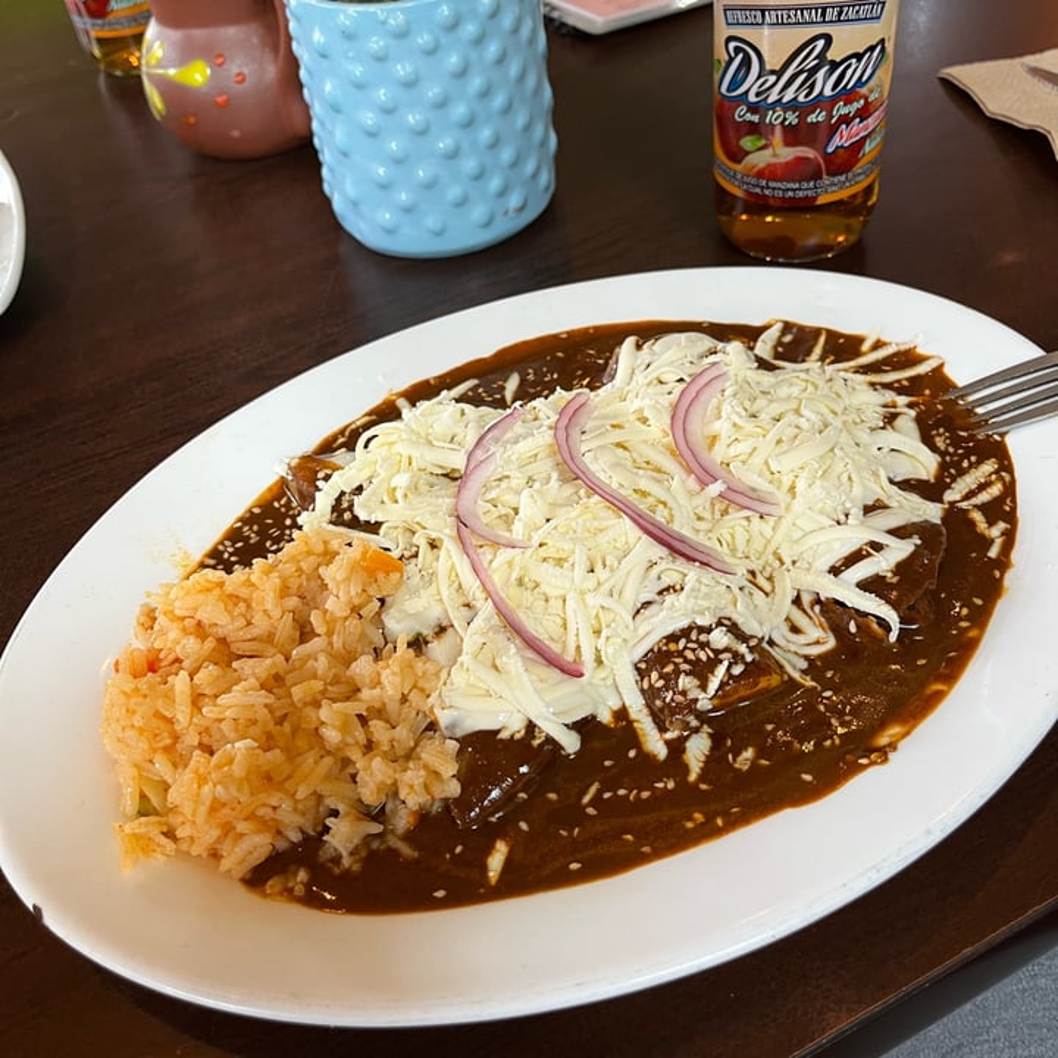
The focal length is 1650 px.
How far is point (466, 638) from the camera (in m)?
0.416
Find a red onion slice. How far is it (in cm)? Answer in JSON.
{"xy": [616, 498], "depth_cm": 43.4}
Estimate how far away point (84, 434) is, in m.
0.557
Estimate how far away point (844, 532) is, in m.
0.426
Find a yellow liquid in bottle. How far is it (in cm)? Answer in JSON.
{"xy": [794, 225], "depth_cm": 56.2}
